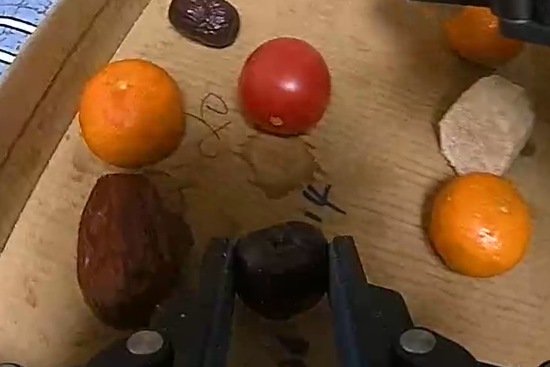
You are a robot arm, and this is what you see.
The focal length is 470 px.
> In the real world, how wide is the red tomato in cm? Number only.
2.9
